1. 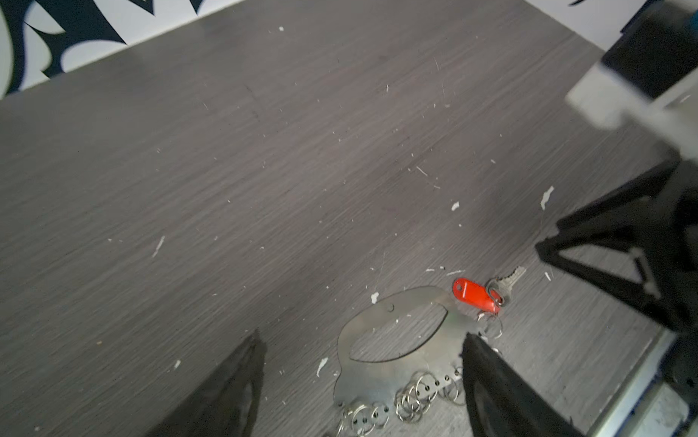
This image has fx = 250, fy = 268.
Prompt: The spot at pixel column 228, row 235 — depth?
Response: about 29.2 centimeters

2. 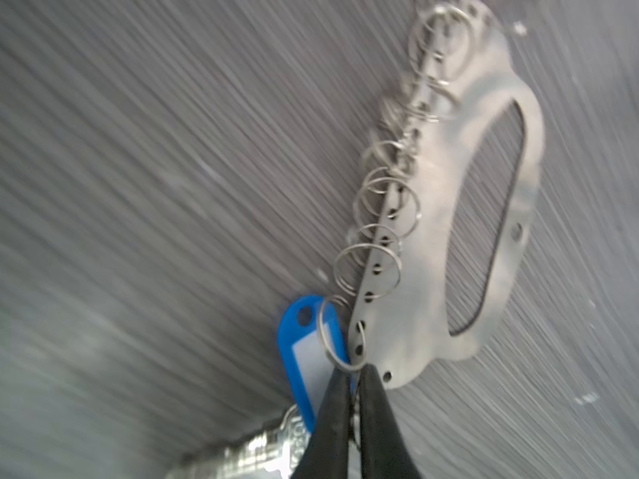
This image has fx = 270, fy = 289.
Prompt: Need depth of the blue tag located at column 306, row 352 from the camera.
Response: about 9.1 centimeters

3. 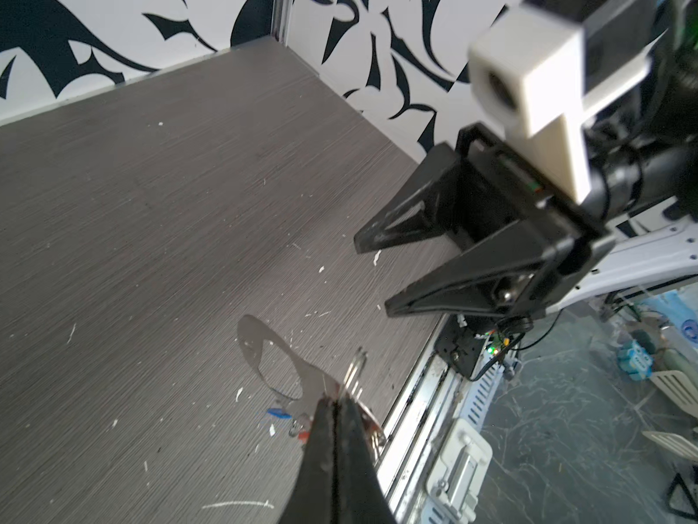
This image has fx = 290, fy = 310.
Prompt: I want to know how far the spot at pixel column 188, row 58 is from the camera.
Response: about 61.7 centimeters

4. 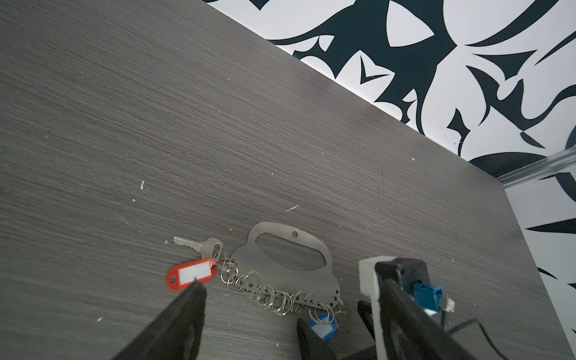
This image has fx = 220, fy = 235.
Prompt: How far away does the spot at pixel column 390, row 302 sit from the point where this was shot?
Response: about 9.2 centimeters

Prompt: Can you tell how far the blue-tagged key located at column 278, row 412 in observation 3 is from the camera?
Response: about 38.0 centimeters

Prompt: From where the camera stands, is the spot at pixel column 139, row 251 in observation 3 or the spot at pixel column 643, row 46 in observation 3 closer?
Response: the spot at pixel column 643, row 46 in observation 3

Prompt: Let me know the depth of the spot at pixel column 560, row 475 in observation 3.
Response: about 47.9 centimeters

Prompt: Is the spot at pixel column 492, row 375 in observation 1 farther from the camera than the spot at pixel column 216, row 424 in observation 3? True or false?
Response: false

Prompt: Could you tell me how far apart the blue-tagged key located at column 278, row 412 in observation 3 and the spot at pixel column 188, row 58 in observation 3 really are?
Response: about 70.3 centimeters

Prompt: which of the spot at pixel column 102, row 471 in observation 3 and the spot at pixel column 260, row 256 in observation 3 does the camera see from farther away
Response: the spot at pixel column 260, row 256 in observation 3

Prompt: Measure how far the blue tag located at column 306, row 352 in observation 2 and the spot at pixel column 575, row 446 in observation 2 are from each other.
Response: about 19.6 centimeters

